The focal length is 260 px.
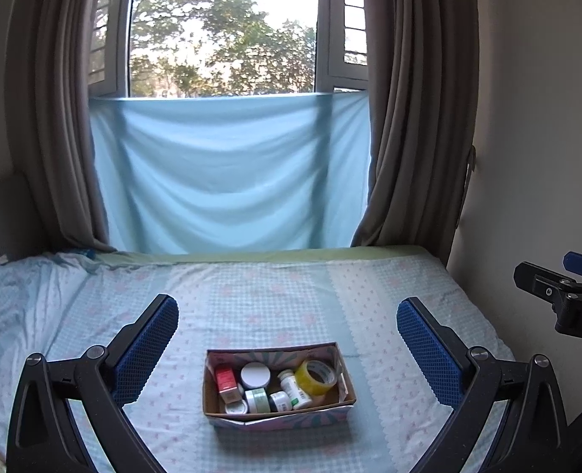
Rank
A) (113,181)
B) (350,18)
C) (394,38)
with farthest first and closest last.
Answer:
1. (113,181)
2. (350,18)
3. (394,38)

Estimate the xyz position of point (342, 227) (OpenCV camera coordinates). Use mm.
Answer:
(249, -43, 1238)

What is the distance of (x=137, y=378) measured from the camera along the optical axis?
71mm

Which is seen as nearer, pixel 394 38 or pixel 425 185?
pixel 394 38

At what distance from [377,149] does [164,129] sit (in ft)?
2.910

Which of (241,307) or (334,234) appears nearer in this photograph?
(241,307)

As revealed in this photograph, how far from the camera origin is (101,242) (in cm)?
101.1

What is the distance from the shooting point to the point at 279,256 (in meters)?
1.095

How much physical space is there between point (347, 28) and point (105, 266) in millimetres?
1473

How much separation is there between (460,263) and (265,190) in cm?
99.3

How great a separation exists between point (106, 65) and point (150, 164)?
534 mm

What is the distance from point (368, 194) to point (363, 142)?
23.0cm

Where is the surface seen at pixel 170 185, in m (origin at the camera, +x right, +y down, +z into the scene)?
(-0.537, -0.223, 1.058)

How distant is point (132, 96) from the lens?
872mm

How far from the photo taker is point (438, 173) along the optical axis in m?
0.980

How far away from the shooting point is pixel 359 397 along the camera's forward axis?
1.850ft

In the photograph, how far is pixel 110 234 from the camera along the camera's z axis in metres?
1.085

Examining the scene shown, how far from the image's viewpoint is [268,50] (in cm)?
87.3

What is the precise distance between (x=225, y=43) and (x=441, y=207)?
1218mm

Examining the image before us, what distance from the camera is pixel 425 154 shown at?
3.040 ft

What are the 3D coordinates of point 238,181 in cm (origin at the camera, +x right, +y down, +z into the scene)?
(-22.5, -23.4, 108.3)

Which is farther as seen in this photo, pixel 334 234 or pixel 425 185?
pixel 334 234

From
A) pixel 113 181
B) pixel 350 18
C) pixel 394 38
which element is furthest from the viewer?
pixel 113 181
